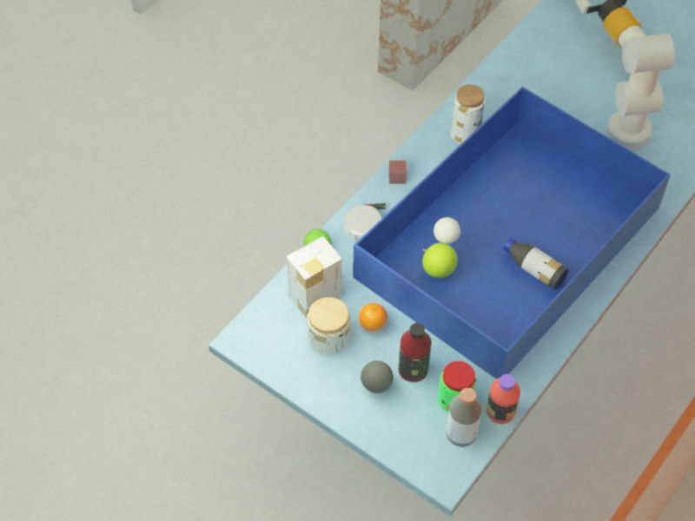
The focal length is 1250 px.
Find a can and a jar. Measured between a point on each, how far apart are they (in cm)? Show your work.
Can: pixel (360, 220), depth ≈ 275.9 cm
Jar: pixel (328, 326), depth ≈ 252.7 cm
Gap in the image plane ≈ 23.0 cm
Depth gap = 275.9 − 252.7 = 23.2 cm
Distance = √(gap in the image plane² + depth gap²) = √(23.0² + 23.2²) = 32.7 cm
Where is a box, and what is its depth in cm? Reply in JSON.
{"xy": [314, 274], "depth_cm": 253.7}
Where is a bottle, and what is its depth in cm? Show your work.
Position in the image: (503, 399)
Edge pixels: (489, 395), (518, 402)
Apparent span = √((518 − 489)² + (402 − 395)²) = 30 px
True span ≈ 5.7 cm
Depth = focal length × true span / apparent span = 1250 × 5.7 / 30 = 237.5 cm
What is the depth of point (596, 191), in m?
2.854
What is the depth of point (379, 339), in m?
2.623
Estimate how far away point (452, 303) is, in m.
2.673
